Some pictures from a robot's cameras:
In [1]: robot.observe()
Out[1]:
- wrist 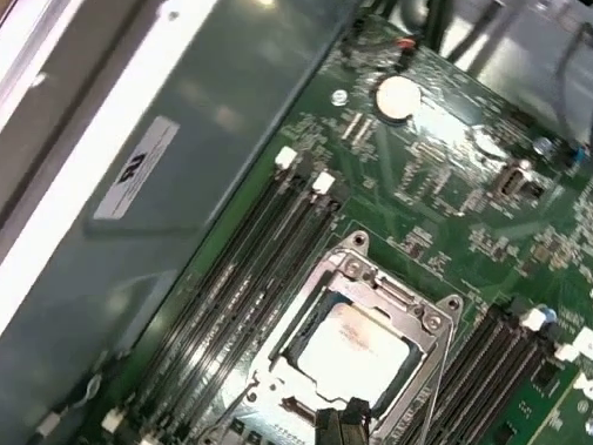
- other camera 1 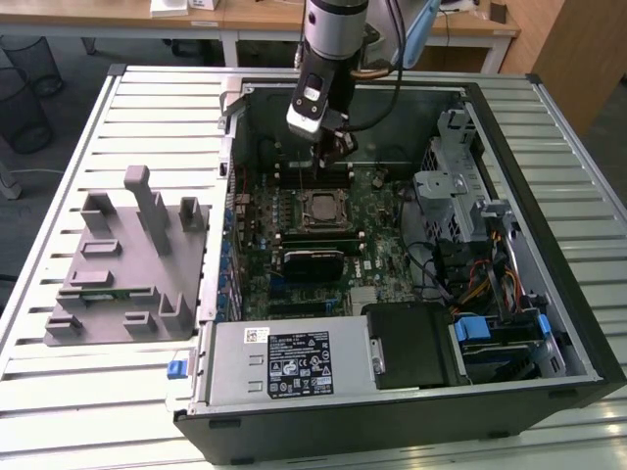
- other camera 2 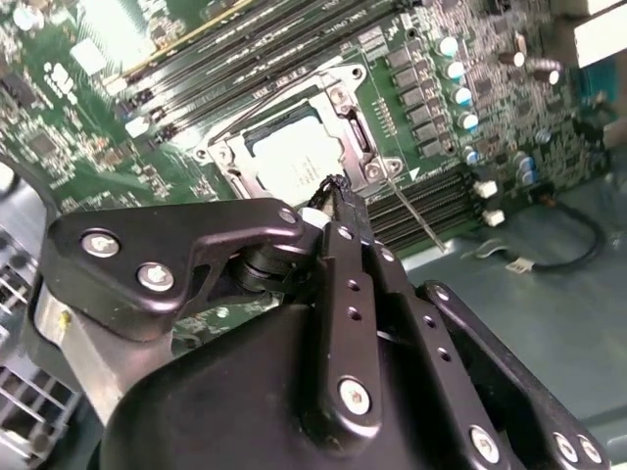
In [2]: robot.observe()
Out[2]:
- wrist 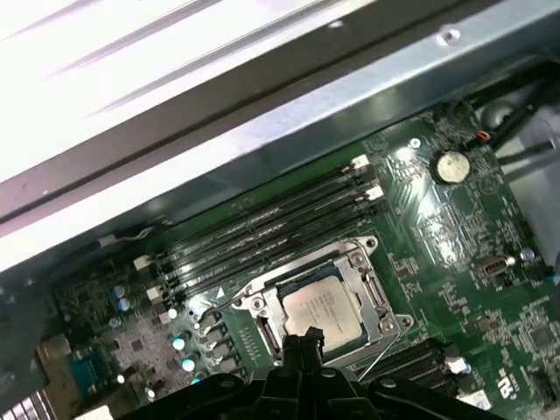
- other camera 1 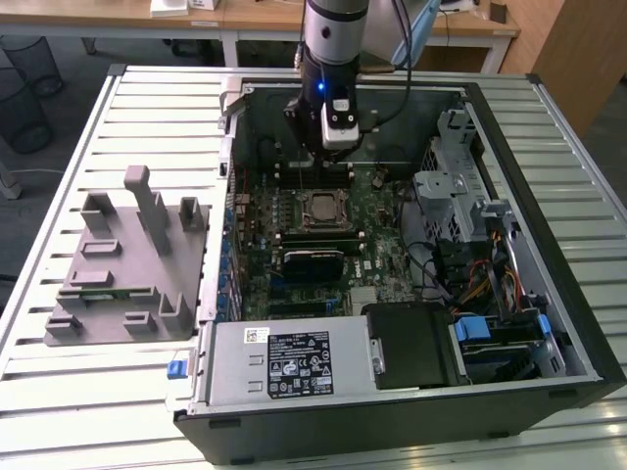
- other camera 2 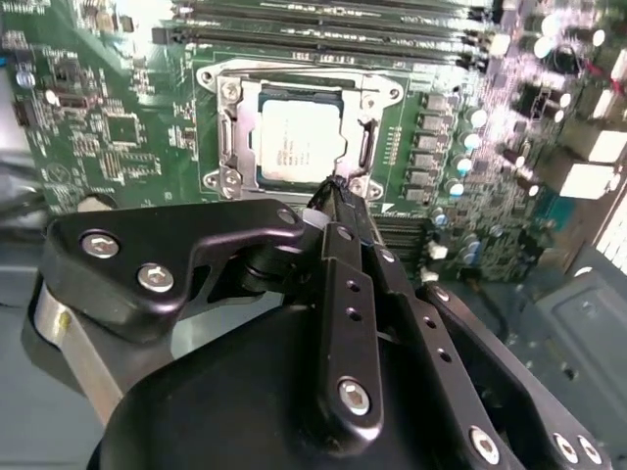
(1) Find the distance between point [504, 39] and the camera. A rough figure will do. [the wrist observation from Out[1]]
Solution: about 24 cm
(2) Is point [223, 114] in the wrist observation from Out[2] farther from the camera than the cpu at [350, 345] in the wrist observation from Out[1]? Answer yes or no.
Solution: no
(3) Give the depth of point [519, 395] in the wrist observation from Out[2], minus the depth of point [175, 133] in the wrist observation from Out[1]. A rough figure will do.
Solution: 9 cm
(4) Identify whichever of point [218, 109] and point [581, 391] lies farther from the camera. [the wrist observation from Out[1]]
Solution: point [581, 391]
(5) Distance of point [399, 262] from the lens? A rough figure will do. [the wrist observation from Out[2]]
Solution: about 22 cm
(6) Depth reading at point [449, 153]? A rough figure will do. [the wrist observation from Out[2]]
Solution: about 22 cm
